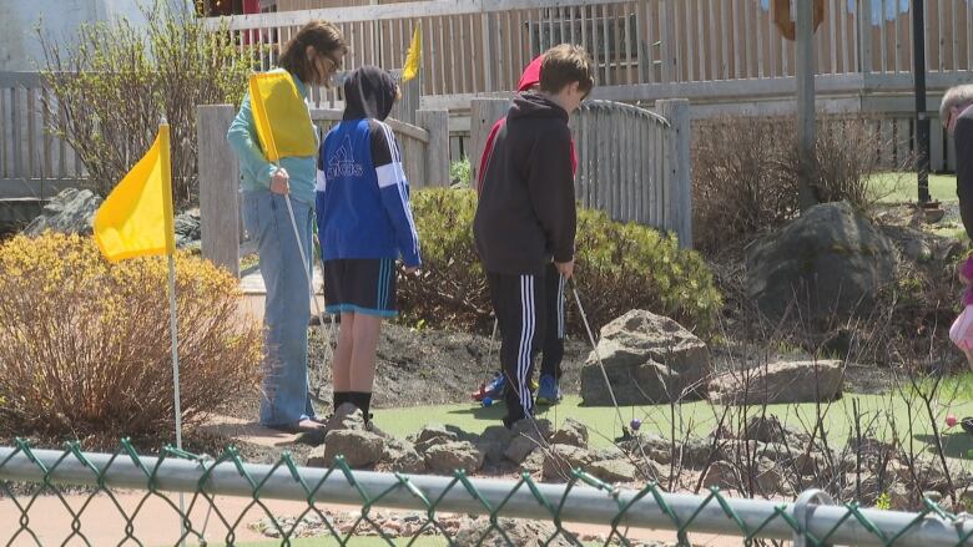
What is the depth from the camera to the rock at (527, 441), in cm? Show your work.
Opposite edges: (503, 455), (549, 420)
Physical size parallel to the image plane: about 23.9 cm
Size in the image = sqrt((549 - 503)^2 + (455 - 420)^2) = 58 px
Focal length: about 3400 px
Distance = focal length * physical size / size in the image = 3400 * 23.9 / 58 = 1401.0 cm
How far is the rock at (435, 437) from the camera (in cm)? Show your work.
Opposite edges: (415, 449), (457, 434)
Physical size parallel to the image plane: about 19.1 cm
Size in the image = sqrt((457 - 415)^2 + (449 - 434)^2) = 45 px
Distance = focal length * physical size / size in the image = 3400 * 19.1 / 45 = 1443.1 cm
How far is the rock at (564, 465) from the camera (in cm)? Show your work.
Opposite edges: (543, 460), (592, 460)
Physical size parallel to the image plane: about 19.1 cm
Size in the image = 592 - 543 = 49 px
Distance = focal length * physical size / size in the image = 3400 * 19.1 / 49 = 1325.3 cm
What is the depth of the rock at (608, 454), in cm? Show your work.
Opposite edges: (589, 455), (625, 452)
Physical size parallel to the image plane: about 14.6 cm
Size in the image = sqrt((625 - 589)^2 + (455 - 452)^2) = 36 px
Distance = focal length * physical size / size in the image = 3400 * 14.6 / 36 = 1378.9 cm
